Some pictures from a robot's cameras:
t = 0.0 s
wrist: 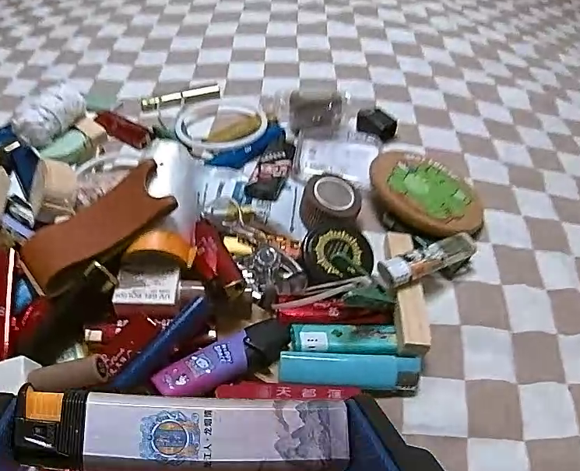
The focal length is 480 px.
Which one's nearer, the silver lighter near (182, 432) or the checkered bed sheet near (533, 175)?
The silver lighter.
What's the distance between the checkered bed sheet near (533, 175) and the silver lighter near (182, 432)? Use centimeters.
41.9 cm.
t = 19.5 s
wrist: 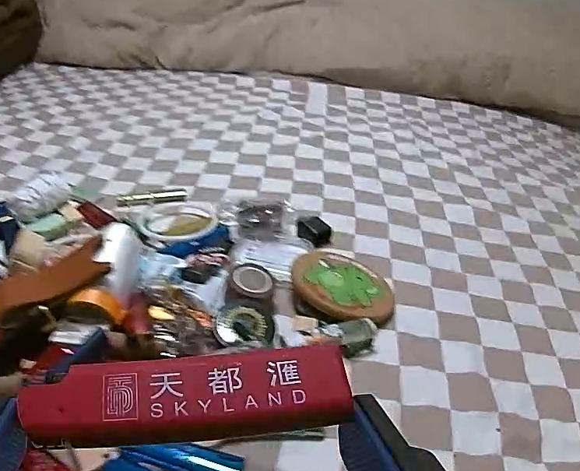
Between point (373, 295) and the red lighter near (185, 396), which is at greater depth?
Point (373, 295).
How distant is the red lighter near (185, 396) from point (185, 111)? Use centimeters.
78.9 cm.
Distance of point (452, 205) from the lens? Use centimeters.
60.9 cm.
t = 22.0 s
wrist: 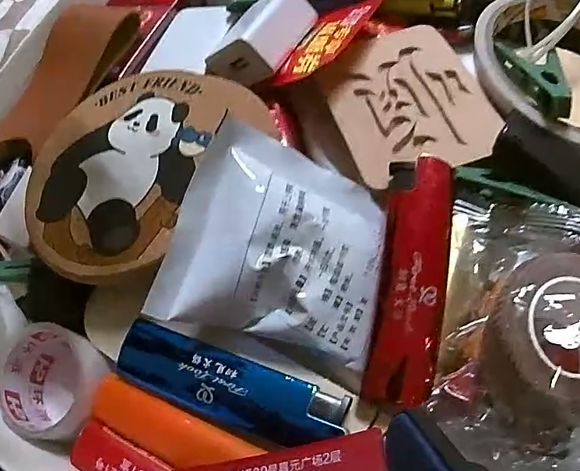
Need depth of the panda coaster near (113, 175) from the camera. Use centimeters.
17.1 cm.
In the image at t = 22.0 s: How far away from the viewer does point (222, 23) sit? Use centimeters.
23.0 cm.
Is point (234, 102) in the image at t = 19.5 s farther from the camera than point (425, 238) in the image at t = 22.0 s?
Yes.
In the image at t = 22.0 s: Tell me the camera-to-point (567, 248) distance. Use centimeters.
13.9 cm.
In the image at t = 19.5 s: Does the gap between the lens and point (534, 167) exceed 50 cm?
Yes.
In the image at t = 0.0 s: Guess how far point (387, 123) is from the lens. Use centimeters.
42.3 cm.
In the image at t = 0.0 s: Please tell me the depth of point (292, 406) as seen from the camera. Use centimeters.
10.7 cm.
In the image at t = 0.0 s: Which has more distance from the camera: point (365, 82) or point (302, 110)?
Point (365, 82).
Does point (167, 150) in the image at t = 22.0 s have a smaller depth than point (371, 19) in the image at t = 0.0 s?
Yes.
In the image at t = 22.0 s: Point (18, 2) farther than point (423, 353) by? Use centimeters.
20.1 cm.
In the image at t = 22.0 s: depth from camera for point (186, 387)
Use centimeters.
14.6 cm.
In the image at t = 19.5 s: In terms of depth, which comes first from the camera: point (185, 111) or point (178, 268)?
Point (178, 268).
